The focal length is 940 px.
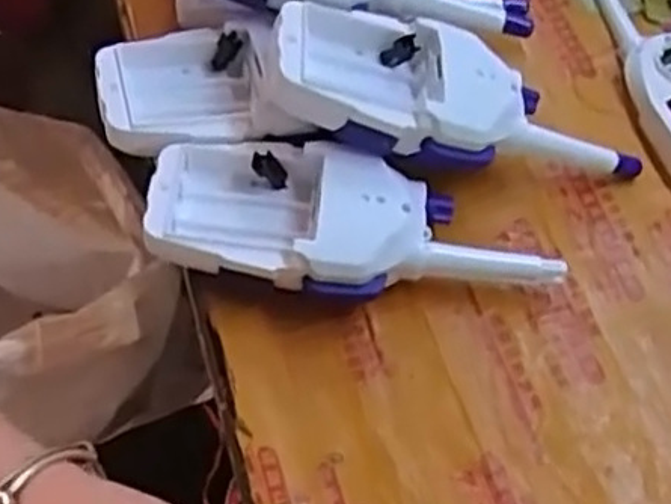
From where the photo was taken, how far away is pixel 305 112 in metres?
0.382

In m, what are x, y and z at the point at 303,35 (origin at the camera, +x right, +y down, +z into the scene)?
(-0.013, -0.090, 0.388)

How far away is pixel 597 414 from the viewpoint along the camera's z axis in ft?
1.195

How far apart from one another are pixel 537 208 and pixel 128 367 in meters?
0.251

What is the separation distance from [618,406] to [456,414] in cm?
6.4

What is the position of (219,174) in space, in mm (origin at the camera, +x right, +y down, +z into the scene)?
(-49, -33, 397)

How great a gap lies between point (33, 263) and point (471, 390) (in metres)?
0.403

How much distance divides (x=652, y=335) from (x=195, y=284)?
188 millimetres

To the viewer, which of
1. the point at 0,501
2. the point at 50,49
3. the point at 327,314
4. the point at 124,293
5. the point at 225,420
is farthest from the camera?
the point at 50,49

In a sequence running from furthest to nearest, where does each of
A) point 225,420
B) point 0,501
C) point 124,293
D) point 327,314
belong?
point 124,293, point 327,314, point 225,420, point 0,501

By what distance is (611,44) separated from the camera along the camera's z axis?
0.470 meters

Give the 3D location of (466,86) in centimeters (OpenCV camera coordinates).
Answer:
(5.4, -6.8, 38.5)

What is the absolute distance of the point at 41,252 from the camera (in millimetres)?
642

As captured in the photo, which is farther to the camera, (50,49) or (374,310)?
(50,49)

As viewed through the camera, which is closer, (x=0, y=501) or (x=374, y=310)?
(x=0, y=501)

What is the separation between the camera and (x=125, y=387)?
53.7 cm

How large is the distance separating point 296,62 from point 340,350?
11.7cm

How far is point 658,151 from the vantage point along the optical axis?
429 mm

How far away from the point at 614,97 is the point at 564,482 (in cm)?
19.6

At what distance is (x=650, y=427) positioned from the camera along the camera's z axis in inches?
14.22

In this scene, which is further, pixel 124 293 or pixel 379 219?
pixel 124 293

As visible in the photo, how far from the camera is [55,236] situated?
60.5 centimetres

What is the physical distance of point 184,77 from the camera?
0.426m
